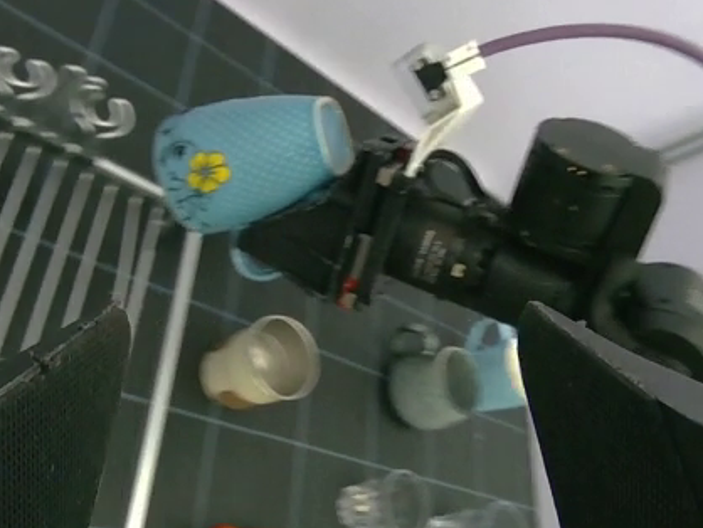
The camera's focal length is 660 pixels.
the grey mug at (434, 387) depth value: 75.1 cm
farther from lens, the point at (278, 209) or the point at (607, 345): the point at (278, 209)
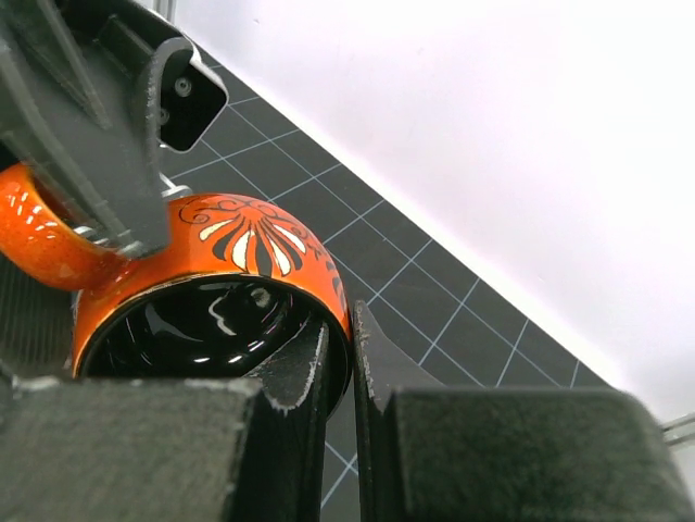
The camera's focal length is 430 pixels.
the mug at (217, 272) depth value: 9.9 cm
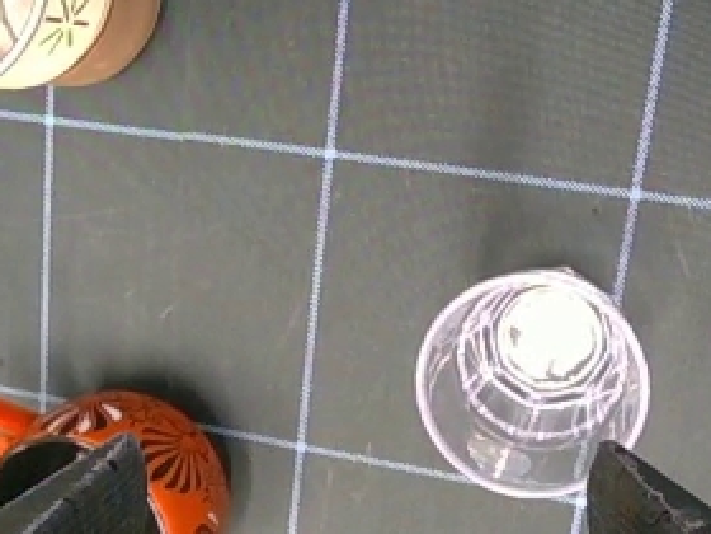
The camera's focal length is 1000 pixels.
the orange mug at (176, 466) depth value: 33.8 cm
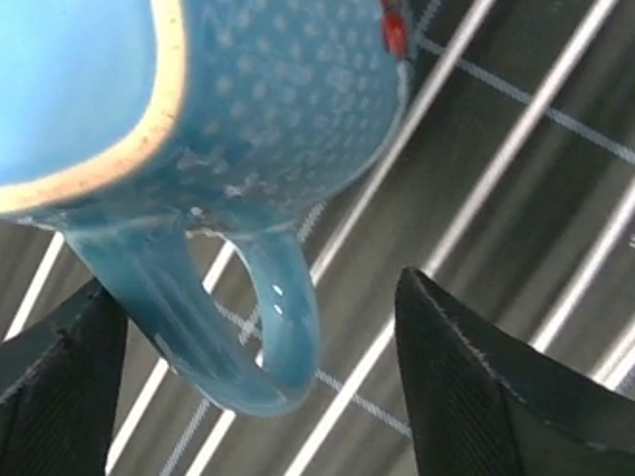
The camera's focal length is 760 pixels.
the dish rack at (622, 121) depth value: 21.5 cm
